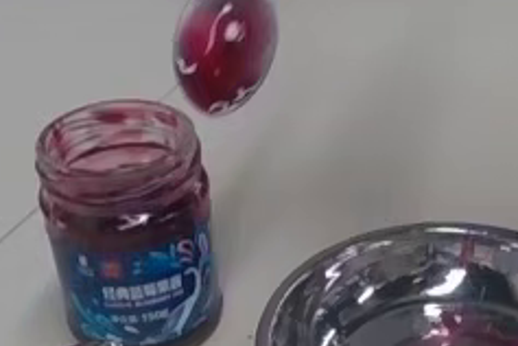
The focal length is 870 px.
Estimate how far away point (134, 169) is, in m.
0.270
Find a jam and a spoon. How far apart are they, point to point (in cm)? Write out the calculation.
Jam: pixel (123, 182), depth ≈ 26.8 cm
Spoon: pixel (226, 33), depth ≈ 24.5 cm
Difference across the image ≈ 5.2 cm
Depth difference = 26.8 − 24.5 = 2.3 cm
Straight-line distance = √(difference across the image² + depth difference²) = √(5.2² + 2.3²) = 5.7 cm
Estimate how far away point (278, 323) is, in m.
0.293
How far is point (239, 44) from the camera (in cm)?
24.7
